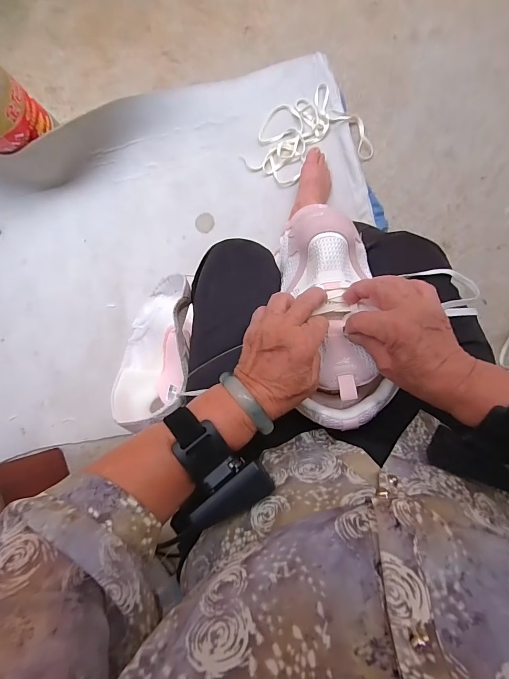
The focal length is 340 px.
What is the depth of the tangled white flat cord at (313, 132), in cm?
80.8
